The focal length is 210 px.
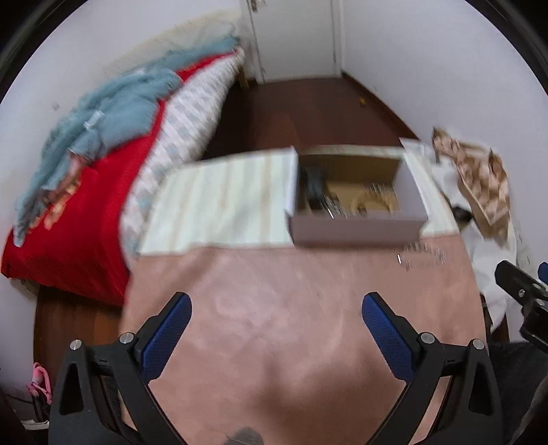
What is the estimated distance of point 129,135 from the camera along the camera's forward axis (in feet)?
1.48

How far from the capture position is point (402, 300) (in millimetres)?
228

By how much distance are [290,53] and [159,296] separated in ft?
7.61

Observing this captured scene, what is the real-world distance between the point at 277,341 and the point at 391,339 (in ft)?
0.60

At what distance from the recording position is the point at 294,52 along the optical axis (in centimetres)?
153.9

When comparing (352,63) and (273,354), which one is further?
(352,63)

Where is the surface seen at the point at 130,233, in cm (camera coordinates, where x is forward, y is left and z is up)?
(31.9, 26.7, -0.2)

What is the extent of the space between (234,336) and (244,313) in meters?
0.03

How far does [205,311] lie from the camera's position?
9.98 inches

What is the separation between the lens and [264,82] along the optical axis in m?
1.81

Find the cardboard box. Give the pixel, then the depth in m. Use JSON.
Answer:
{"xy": [357, 230], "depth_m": 0.245}

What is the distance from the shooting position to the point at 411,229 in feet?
0.76

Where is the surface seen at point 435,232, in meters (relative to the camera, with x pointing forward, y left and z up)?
(0.268, -0.258, -0.001)

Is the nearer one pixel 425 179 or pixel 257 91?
pixel 425 179

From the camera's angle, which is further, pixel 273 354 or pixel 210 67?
pixel 210 67

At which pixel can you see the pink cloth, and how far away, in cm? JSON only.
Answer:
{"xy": [308, 324], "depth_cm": 23.3}

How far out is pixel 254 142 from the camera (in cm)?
117.7

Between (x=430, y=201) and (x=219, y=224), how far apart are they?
0.37m

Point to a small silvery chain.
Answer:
(422, 256)

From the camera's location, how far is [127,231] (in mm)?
316
